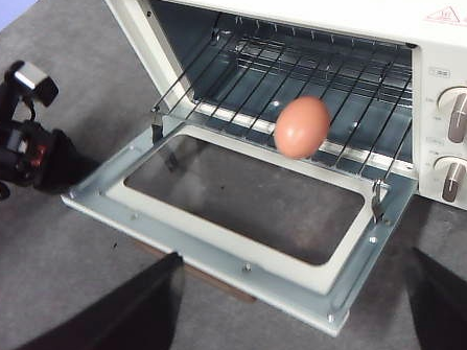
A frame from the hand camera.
How far in front of the end effector tip, along its axis, is the toaster oven, in centimeters? 21.3 centimetres
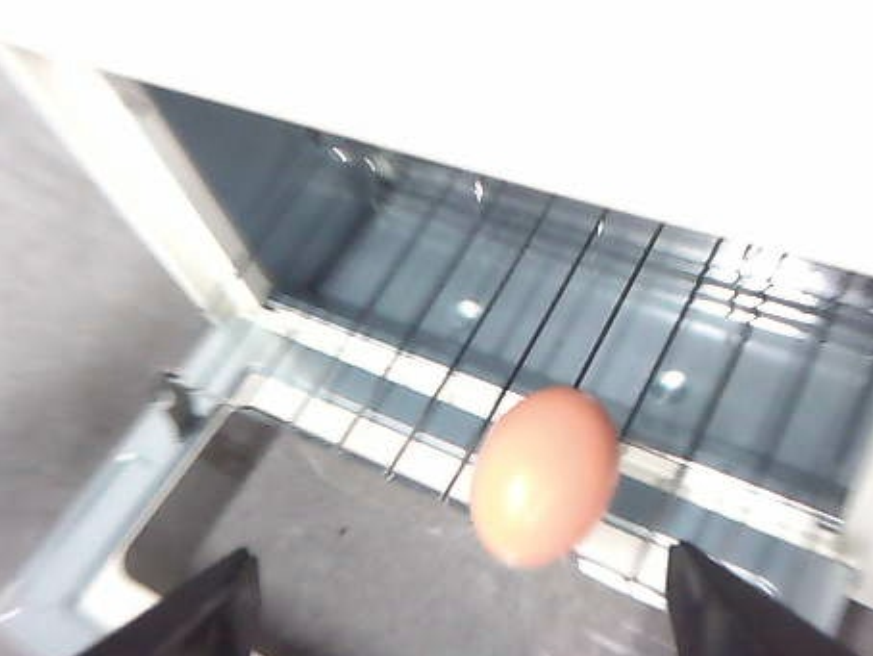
How far in front of the end effector tip, along its axis, is the egg, in centimeters? 14.2 centimetres
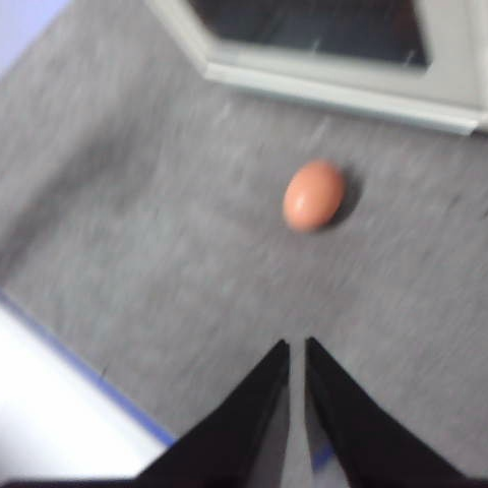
How far in front of the end effector tip, along its axis, is the egg, in centimeters? 23.6 centimetres
